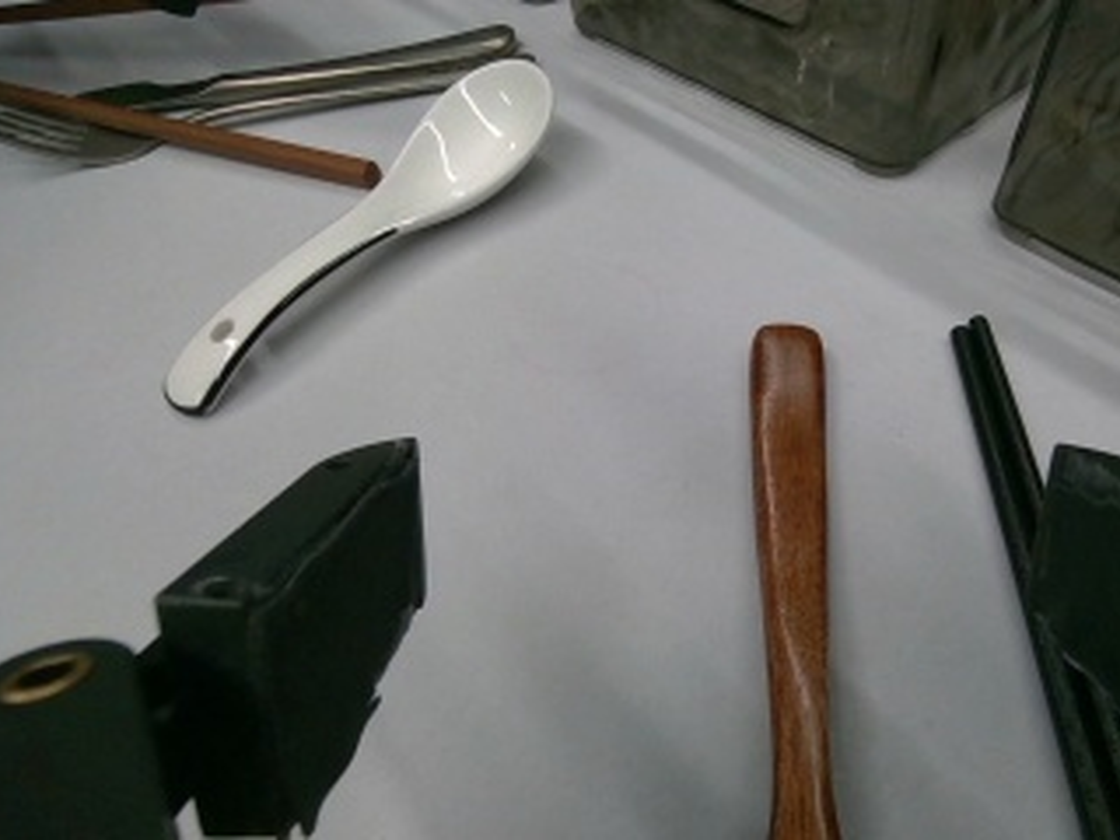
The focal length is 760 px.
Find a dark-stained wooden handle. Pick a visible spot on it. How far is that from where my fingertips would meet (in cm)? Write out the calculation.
Where the fingertips would meet: pixel (710, 479), depth ≈ 11.2 cm
Dark-stained wooden handle: pixel (785, 526), depth ≈ 14.0 cm
Forward = object depth - fingertip depth = 14.0 - 11.2 = 2.8 cm
Right of the fingertips ≈ 1.6 cm
Down from the fingertips ≈ 1.1 cm
Straight-line distance = √(forward² + right² + down²) = √(2.8² + 1.6² + 1.1²) = 3.4 cm
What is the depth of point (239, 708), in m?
0.060
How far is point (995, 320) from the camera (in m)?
0.175
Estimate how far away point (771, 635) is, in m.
0.128
